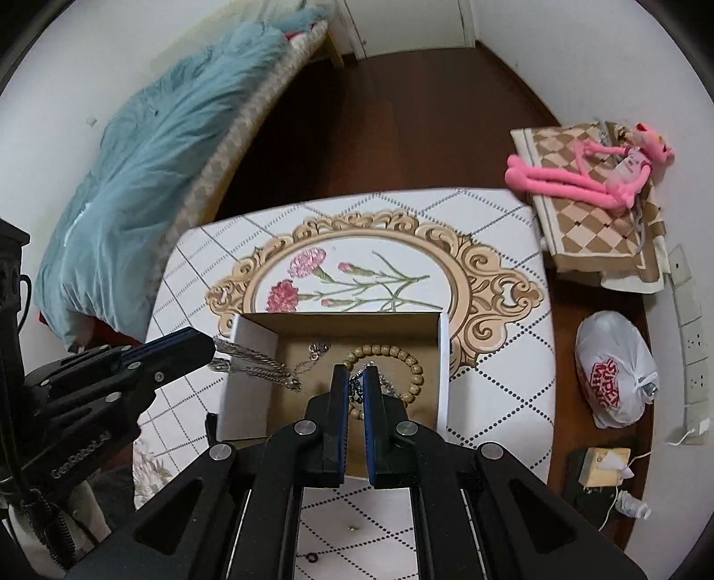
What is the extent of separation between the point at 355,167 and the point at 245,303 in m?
0.869

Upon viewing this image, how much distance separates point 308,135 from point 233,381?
1331 mm

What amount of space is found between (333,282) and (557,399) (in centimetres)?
63.0

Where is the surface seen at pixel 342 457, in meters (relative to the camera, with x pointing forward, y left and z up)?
(0.068, 0.003, -0.042)

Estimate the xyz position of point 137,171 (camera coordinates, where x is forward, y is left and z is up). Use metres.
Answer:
(0.374, 0.434, 0.264)

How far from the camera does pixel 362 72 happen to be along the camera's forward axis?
1364 mm

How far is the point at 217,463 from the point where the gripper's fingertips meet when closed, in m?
0.081

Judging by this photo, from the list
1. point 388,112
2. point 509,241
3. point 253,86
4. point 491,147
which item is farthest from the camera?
point 388,112

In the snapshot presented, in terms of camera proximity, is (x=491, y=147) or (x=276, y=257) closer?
(x=276, y=257)

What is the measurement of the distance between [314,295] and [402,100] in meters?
1.336

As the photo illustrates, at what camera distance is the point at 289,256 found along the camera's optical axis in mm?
333

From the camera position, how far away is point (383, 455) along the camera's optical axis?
0.071 meters

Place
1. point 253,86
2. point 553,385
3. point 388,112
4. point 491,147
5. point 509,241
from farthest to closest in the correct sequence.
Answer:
1. point 388,112
2. point 491,147
3. point 253,86
4. point 509,241
5. point 553,385

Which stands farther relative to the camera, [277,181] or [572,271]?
[277,181]

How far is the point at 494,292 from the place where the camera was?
24.3cm

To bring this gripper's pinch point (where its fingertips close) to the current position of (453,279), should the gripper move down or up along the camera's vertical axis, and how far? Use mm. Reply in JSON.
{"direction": "up", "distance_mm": 60}

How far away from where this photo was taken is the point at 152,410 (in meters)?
0.320

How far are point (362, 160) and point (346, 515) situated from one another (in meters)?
1.111

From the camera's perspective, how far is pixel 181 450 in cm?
28.2

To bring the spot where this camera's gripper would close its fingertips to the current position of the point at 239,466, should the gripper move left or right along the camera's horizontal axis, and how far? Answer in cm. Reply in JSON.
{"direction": "left", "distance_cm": 3.3}

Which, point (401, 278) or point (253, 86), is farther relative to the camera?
point (253, 86)

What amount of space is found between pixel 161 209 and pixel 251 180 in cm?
85.2

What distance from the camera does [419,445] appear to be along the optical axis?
0.228 feet

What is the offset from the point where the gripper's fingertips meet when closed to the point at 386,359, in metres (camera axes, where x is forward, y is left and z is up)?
(0.121, -0.028, -0.015)

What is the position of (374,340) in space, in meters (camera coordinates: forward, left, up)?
(0.257, -0.018, -0.034)

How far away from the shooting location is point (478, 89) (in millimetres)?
1014

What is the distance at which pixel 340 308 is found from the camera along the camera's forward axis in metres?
0.285
